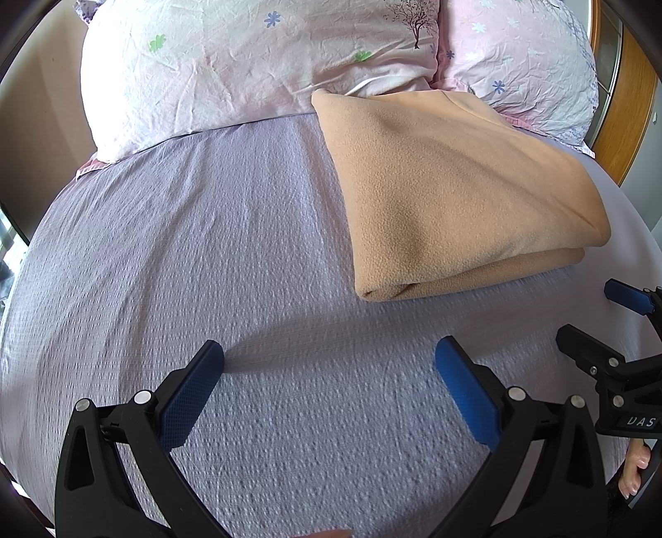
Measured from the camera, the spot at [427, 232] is 12 centimetres away.
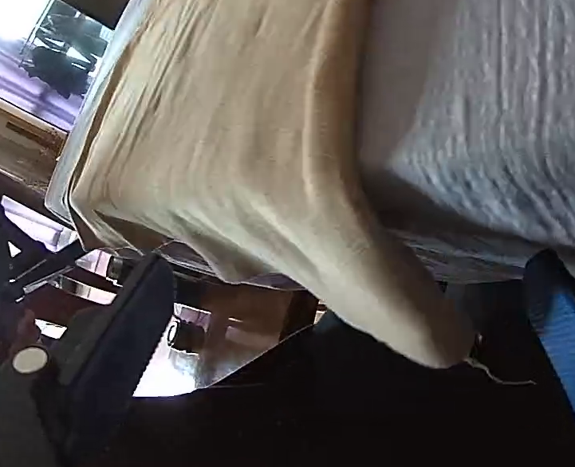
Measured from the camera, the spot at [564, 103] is 7 centimetres away.
